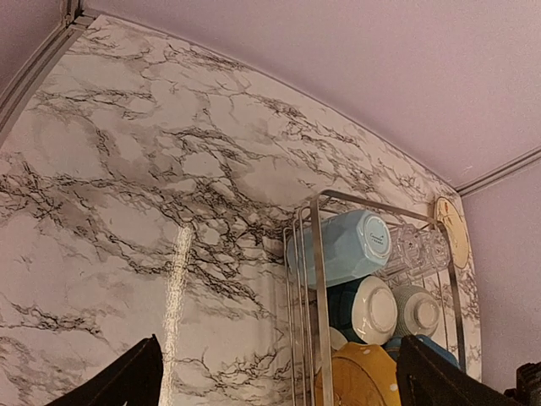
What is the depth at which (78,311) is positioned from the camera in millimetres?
228

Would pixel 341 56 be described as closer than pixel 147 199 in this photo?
No

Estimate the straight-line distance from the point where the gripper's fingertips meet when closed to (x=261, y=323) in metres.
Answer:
0.254

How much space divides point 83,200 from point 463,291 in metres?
0.855

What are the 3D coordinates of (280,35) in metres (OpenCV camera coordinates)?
(0.007, -0.311, 0.451)

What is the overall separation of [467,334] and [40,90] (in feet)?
3.323

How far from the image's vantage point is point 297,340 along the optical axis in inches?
13.65

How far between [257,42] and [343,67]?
17.4 cm

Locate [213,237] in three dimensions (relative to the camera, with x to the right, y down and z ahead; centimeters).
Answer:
(-7.6, 3.5, 34.1)

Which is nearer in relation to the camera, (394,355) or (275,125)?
(394,355)

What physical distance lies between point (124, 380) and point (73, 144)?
32.2cm

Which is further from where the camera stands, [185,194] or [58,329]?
[185,194]

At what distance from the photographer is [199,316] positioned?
0.970 ft

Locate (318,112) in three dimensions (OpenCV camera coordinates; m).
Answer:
(0.085, -0.193, 0.551)

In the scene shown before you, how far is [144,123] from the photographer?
0.342 metres

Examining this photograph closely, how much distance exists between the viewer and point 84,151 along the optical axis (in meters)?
0.287

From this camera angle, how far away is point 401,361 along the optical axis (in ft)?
0.287

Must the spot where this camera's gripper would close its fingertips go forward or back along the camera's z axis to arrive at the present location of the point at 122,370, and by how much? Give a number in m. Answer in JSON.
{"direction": "back", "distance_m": 0.026}

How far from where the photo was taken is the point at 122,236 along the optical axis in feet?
0.925

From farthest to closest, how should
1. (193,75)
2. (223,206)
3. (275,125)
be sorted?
(275,125) > (193,75) > (223,206)

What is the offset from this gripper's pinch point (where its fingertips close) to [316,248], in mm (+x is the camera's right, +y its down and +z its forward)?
(40, -13, 191)

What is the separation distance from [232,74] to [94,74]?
0.776 feet

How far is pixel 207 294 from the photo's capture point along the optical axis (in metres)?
0.310

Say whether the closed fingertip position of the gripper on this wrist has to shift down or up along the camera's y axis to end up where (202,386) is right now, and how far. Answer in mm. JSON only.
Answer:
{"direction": "down", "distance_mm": 143}

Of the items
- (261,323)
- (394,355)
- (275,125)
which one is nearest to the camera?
(394,355)

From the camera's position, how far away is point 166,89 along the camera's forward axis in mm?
382

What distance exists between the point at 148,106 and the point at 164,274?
9.04 inches
